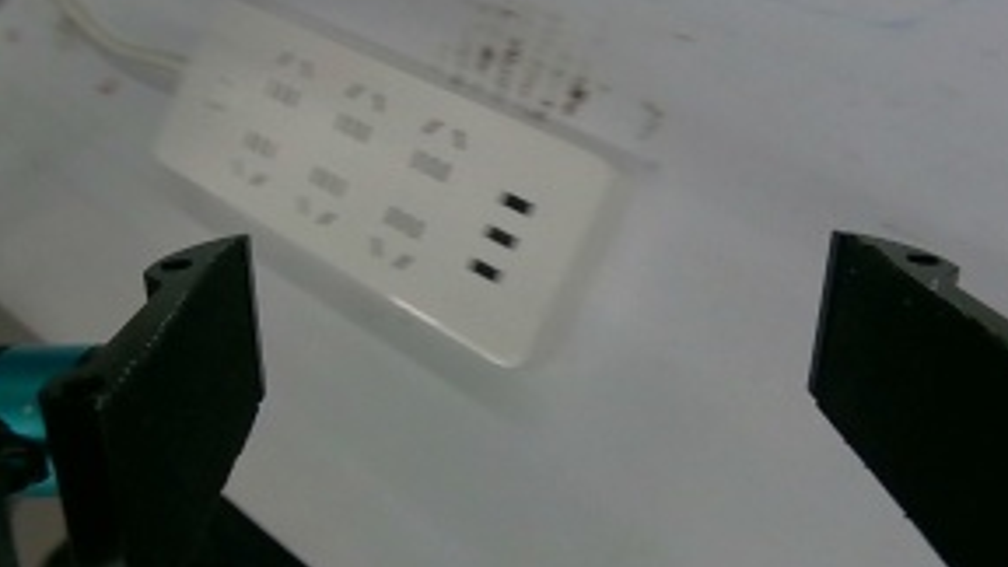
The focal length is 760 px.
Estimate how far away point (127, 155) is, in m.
0.410
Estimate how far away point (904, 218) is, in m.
0.258
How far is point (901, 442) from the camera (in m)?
0.088
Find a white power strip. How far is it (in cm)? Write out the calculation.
Location: (449, 204)
Edge pixels: (339, 266), (426, 83)
Size in pixels = √((426 - 339)² + (266 - 83)²) = 203 px
Physical size ≈ 8.3 cm
Distance = focal length · physical size / size in pixels = 760 · 8.3 / 203 = 31.1 cm
